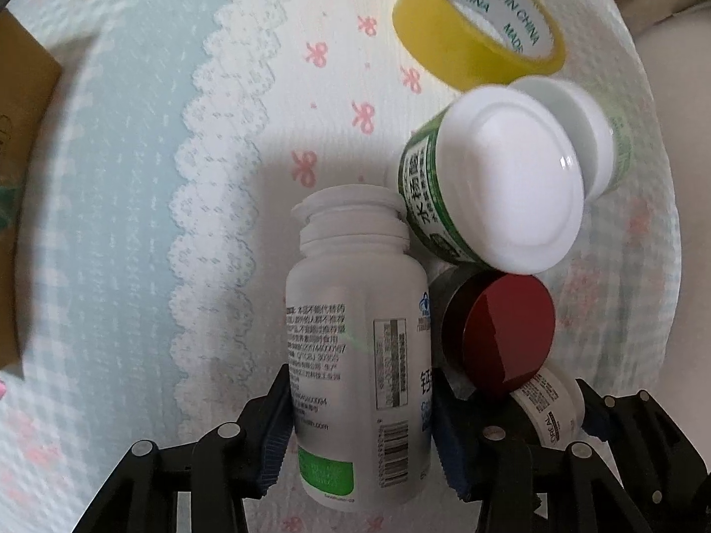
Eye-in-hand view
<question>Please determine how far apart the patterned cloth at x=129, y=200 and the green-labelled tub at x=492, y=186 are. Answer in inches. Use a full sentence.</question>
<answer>The green-labelled tub at x=492, y=186 lies at a distance from the patterned cloth at x=129, y=200 of about 5.2 inches.</answer>
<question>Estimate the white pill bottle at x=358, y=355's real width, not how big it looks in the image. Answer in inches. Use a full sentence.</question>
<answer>The real-world width of the white pill bottle at x=358, y=355 is close to 1.8 inches.</answer>
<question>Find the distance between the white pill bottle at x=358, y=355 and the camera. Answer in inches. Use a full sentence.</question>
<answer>Along the camera's viewing axis, the white pill bottle at x=358, y=355 is 3.4 inches out.</answer>
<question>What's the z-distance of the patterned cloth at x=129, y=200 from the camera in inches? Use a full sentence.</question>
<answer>In camera coordinates, the patterned cloth at x=129, y=200 has a depth of 3.6 inches.</answer>
